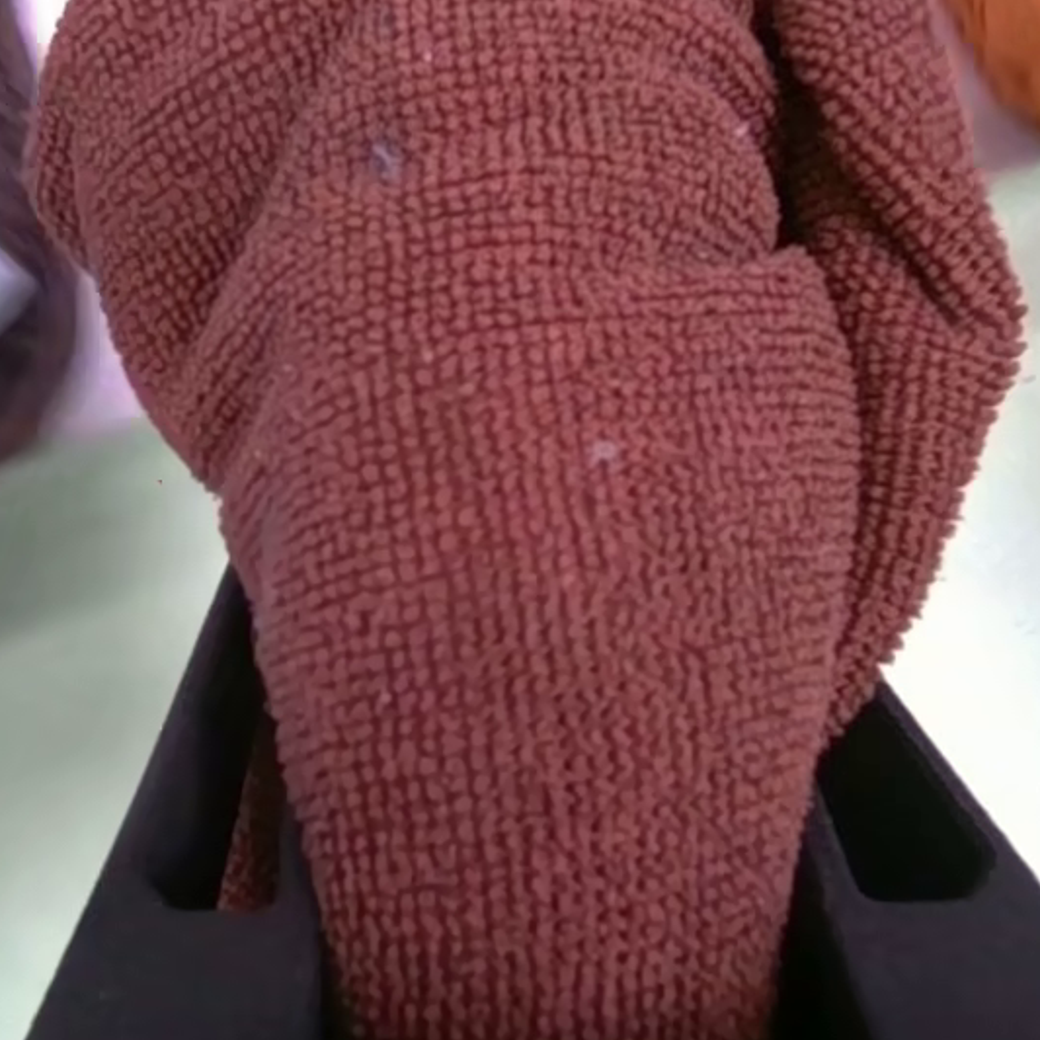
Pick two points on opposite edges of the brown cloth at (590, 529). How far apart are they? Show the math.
Real size ≈ 5.2 cm
Endpoints: (259, 639), (1002, 394)
Size in pixels = √((1002 - 259)² + (639 - 394)²) = 782 px
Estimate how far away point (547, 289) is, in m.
0.071
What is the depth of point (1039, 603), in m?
0.317
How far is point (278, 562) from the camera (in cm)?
7.6
